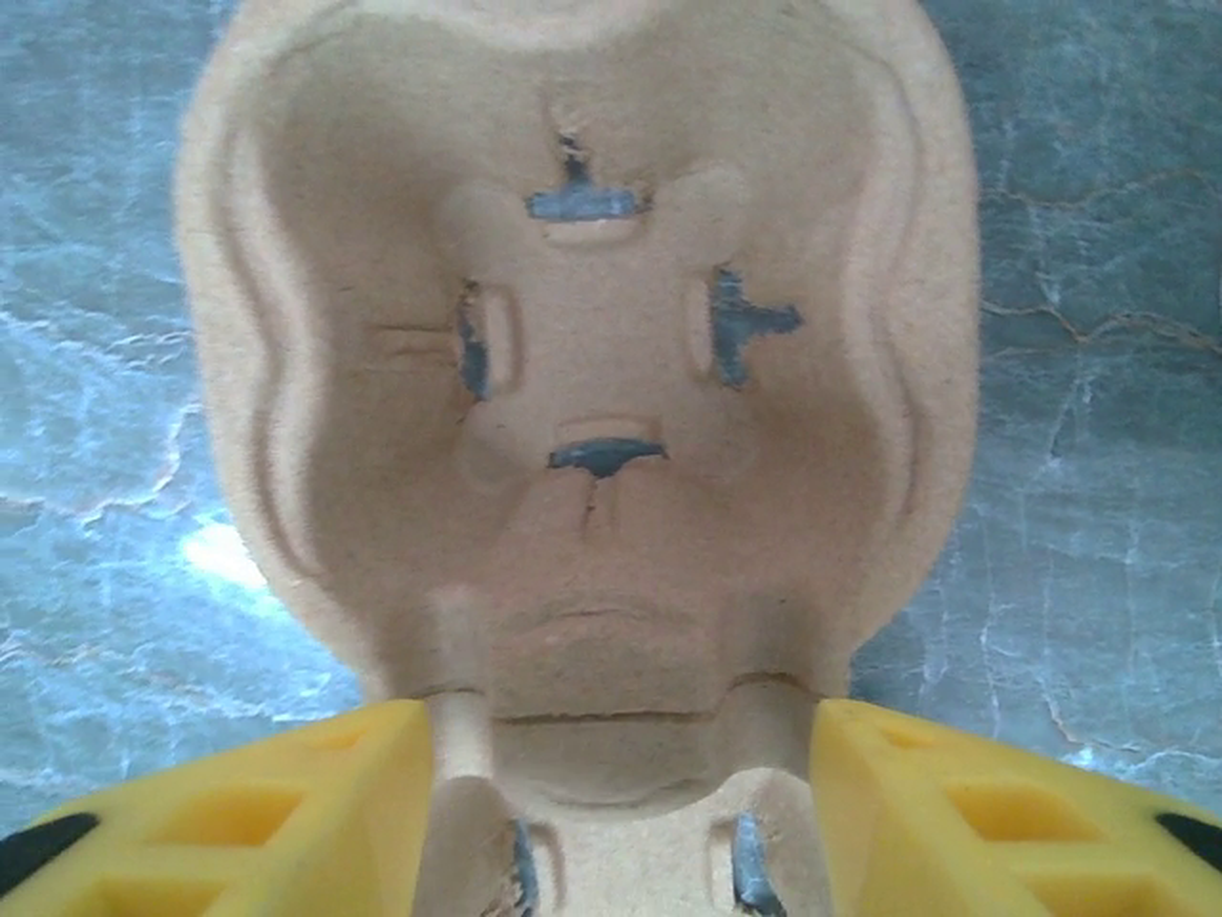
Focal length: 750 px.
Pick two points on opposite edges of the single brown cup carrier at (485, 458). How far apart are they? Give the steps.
Real size ≈ 9.9 cm
Opposite edges: (216, 458), (970, 458)
Size in pixels = 970 − 216 = 754 px
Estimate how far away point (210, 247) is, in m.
0.095
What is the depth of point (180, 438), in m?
0.148
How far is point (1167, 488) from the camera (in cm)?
13.9
